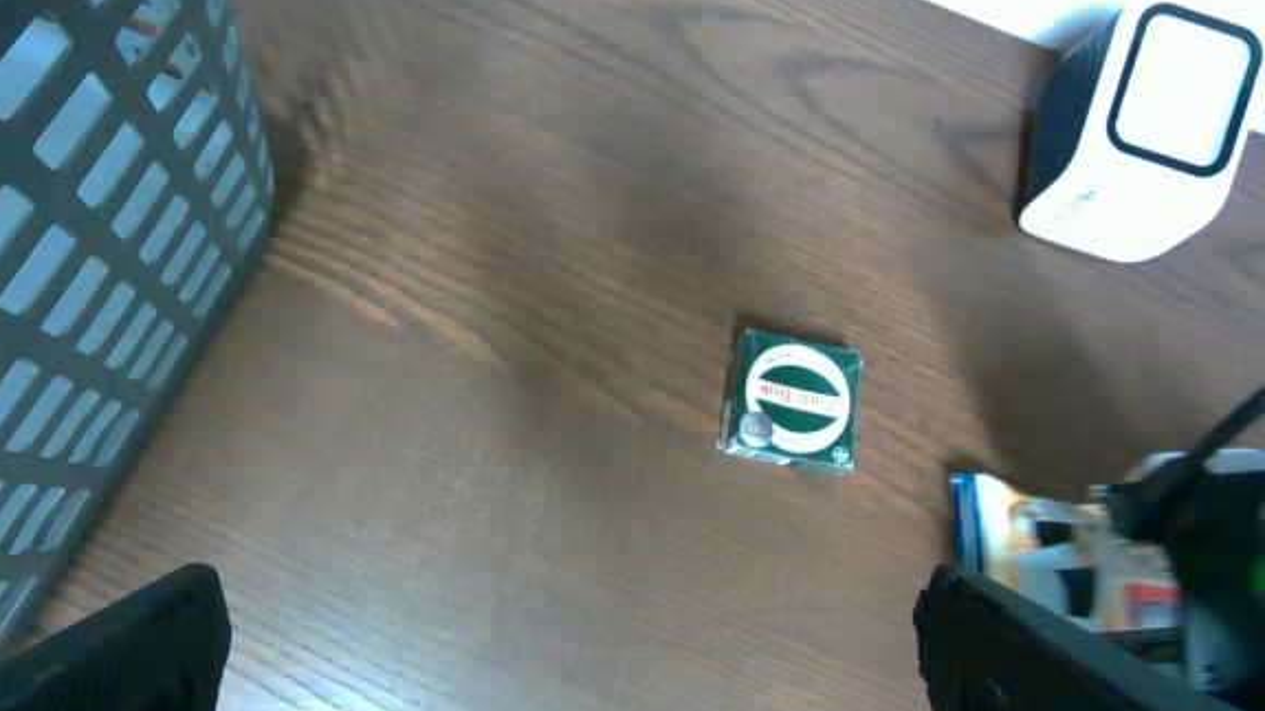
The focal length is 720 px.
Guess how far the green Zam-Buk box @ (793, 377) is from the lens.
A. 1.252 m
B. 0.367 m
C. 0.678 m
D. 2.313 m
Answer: B.
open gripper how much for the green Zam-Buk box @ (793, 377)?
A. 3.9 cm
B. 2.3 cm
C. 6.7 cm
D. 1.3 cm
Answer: C.
